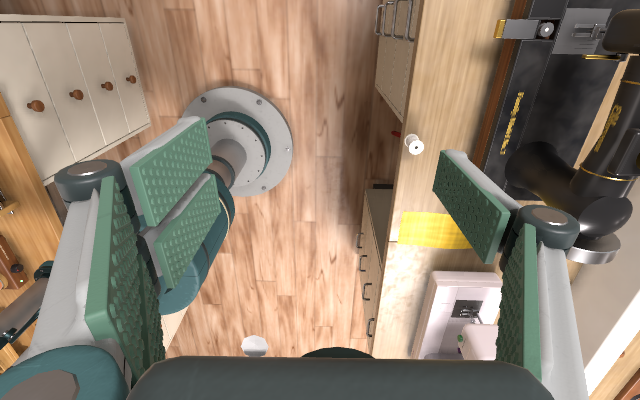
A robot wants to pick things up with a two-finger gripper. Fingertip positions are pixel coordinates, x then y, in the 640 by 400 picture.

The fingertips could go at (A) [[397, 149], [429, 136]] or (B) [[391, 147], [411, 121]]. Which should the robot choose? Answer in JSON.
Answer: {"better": "A", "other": "slips"}

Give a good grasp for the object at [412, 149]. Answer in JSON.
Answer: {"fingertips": [[403, 149], [423, 135]]}

